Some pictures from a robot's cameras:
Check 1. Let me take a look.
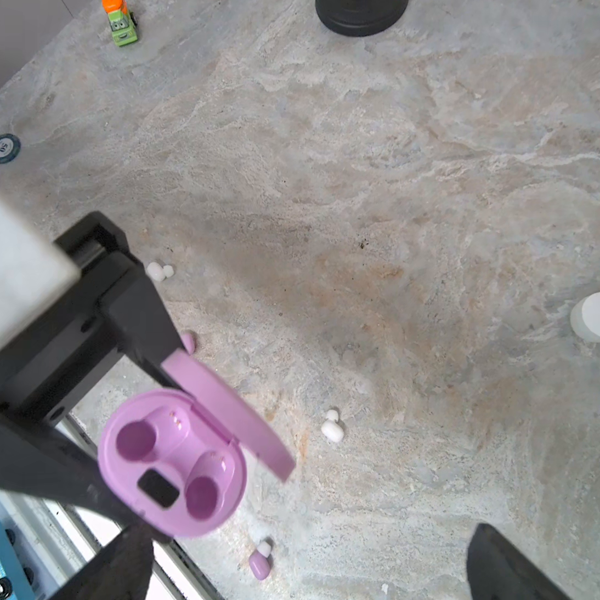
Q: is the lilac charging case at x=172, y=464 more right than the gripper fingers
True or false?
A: false
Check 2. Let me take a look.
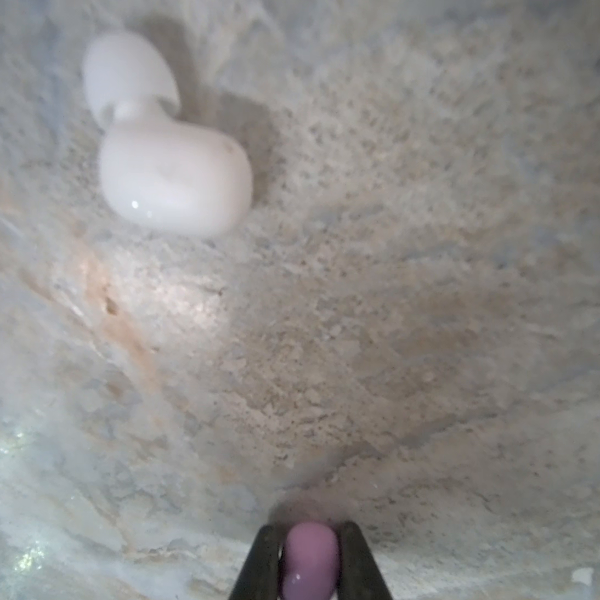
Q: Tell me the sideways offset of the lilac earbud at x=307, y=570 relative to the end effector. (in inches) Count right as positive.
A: +0.1
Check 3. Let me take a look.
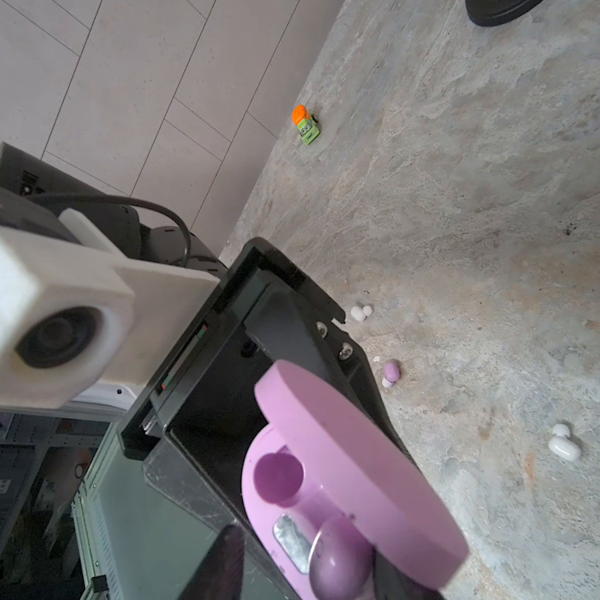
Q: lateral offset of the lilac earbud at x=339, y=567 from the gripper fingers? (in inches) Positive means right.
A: +0.4
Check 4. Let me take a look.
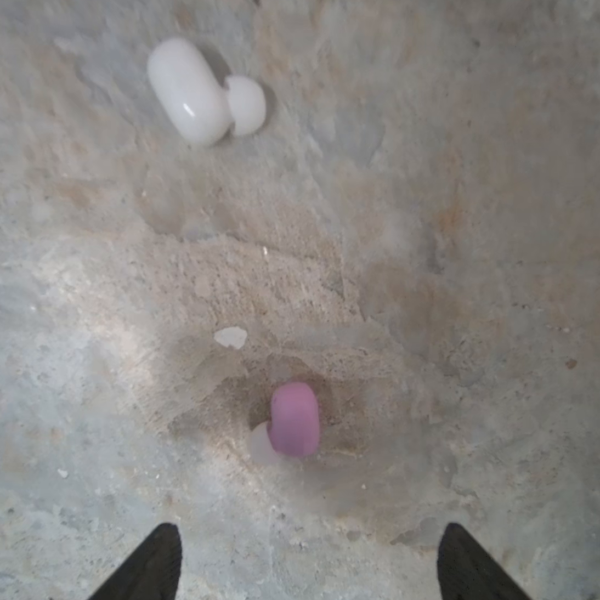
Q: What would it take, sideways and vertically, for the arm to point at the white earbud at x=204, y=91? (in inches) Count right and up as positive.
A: -0.8, +3.8
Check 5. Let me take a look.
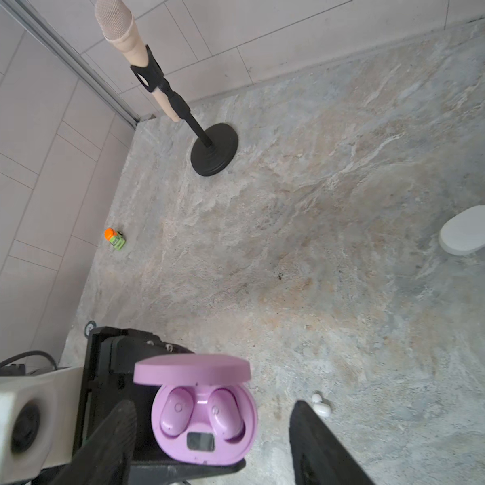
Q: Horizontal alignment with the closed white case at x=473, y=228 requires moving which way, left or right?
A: right
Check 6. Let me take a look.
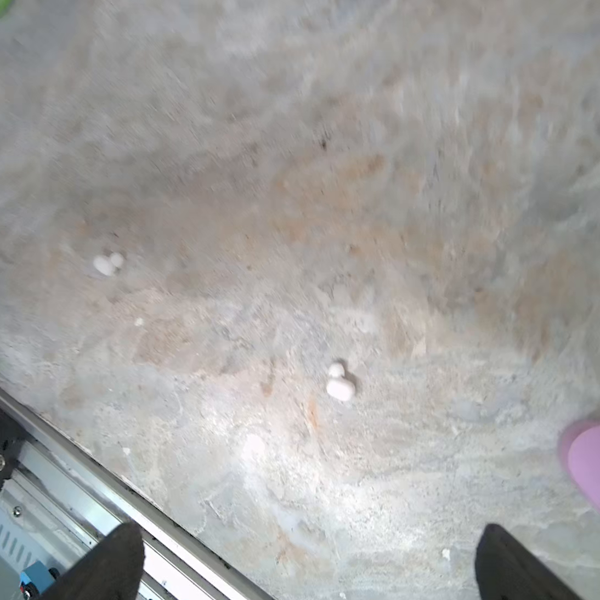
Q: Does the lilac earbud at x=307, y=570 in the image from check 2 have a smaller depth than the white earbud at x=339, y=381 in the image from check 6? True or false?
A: true
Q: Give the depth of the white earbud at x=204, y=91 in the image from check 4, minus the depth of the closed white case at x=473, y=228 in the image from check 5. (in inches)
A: -8.8
